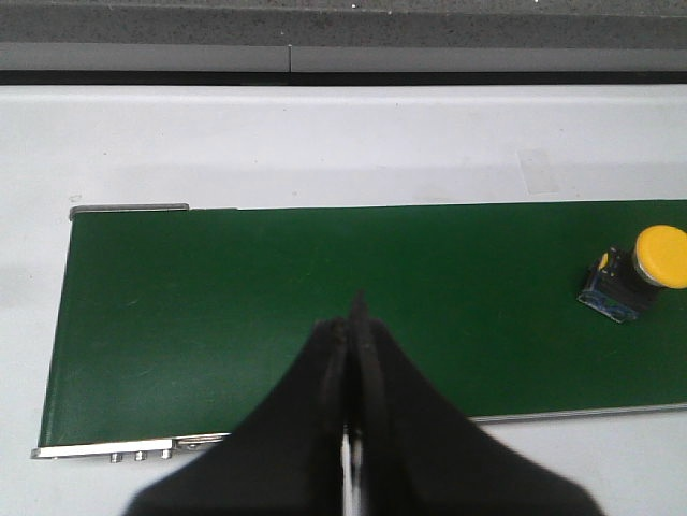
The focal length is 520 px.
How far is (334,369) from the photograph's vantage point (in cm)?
9.3

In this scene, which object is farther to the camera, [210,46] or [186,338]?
[210,46]

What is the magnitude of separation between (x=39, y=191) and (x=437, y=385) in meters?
0.349

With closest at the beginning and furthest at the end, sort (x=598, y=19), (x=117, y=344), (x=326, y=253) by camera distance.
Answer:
(x=117, y=344) < (x=326, y=253) < (x=598, y=19)

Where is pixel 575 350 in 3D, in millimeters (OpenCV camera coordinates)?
(153, 77, 350)

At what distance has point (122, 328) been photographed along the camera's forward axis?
0.332 meters

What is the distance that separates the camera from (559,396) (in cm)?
33.6

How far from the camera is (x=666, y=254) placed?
0.324 m

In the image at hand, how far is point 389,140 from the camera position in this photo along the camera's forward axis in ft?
1.605

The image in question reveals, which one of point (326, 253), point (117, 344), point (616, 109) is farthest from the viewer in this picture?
point (616, 109)

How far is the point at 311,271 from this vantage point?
35.9 centimetres

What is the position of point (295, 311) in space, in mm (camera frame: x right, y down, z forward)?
(-32, 51, 346)

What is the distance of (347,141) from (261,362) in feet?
0.764

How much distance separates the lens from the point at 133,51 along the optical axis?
45.6 centimetres

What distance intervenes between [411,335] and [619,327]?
14.3 cm

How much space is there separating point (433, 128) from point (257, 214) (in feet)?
0.696

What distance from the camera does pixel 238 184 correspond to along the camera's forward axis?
0.454 meters

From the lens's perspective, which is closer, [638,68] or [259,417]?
[259,417]

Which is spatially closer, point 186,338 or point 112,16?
point 186,338

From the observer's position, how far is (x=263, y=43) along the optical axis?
0.445m

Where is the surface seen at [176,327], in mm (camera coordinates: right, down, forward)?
(-106, 59, 335)

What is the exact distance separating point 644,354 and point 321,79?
356 millimetres

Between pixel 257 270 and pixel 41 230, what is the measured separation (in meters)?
0.194
